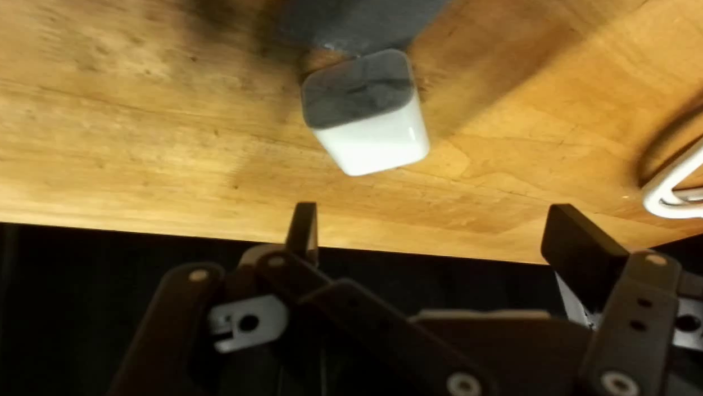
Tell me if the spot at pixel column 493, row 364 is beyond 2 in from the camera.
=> Yes
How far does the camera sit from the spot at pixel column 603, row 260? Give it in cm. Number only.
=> 12.0
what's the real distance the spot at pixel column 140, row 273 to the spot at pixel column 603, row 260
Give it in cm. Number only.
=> 32.7
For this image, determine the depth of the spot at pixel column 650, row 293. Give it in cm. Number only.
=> 8.9
